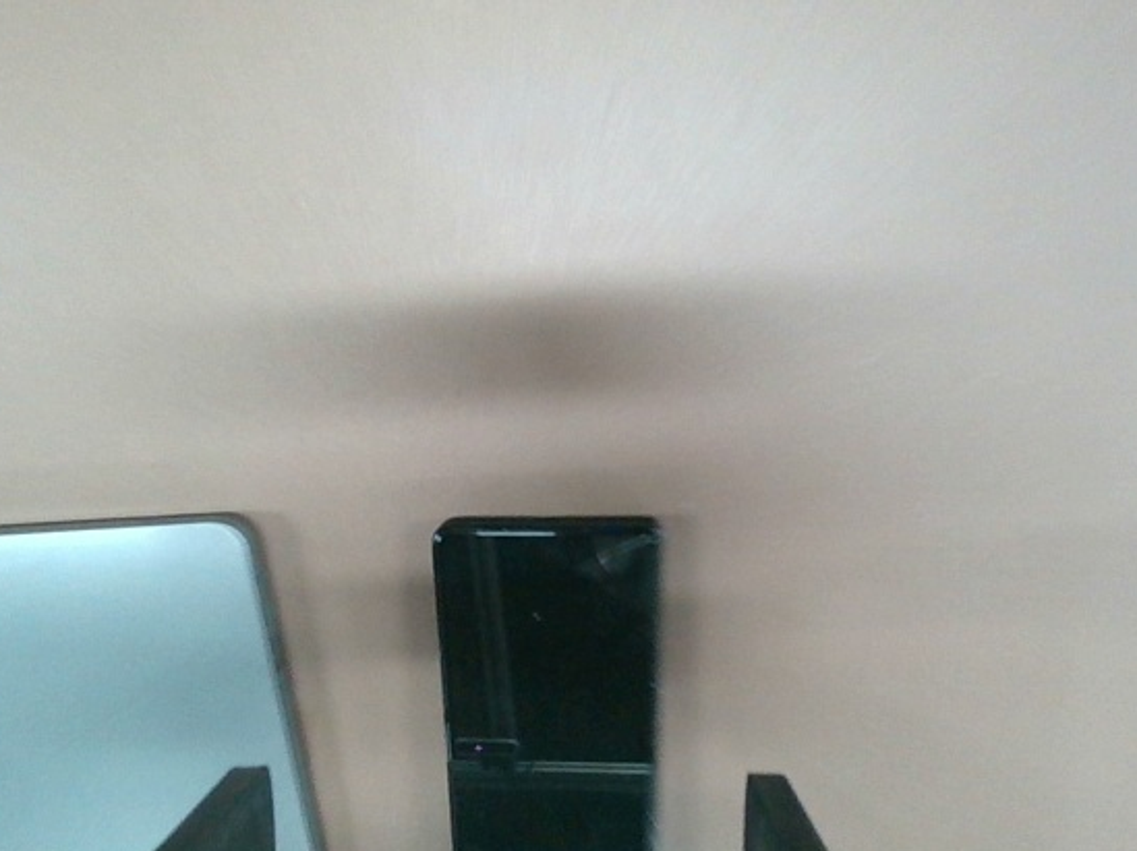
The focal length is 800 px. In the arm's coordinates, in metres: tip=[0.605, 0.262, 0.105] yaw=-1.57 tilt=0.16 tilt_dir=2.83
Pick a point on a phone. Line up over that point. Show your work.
Phone: at (545, 599)
Going straight down, the gripper lands at: (548, 606)
Error right in the picture: about -0.001 m
Error up in the picture: about 0.003 m
Picture right, in the arm's axes = (cos(yaw), sin(yaw)) = (cos(-1.57), sin(-1.57)) = (0.001, -1.000)
Picture up, in the arm's axes = (-sin(yaw), cos(yaw)) = (1.000, 0.001)
Move = error right * picture right + error up * picture up = -0.001 * (0.001, -1.000) + 0.003 * (1.000, 0.001) = (0.003, 0.001) m
Goal = tip + move = (0.605, 0.262) + (0.003, 0.001) = (0.608, 0.263) m
Distance to move = sqrt(0.003^2 + 0.001^2) = 0.003 m
Already lined up (within 0.02 m)? 0.003 < 0.02, so yes
